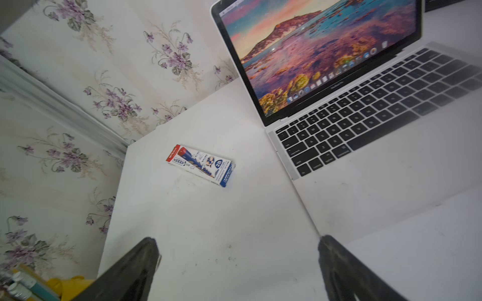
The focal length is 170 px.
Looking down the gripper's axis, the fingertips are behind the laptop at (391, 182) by 11 centimeters.
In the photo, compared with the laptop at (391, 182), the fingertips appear lower.
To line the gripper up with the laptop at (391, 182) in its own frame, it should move 19 centimeters to the right and 4 centimeters down.
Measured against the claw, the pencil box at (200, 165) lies left.
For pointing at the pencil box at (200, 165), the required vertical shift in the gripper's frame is down.
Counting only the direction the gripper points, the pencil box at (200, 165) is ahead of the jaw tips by 24 centimeters.
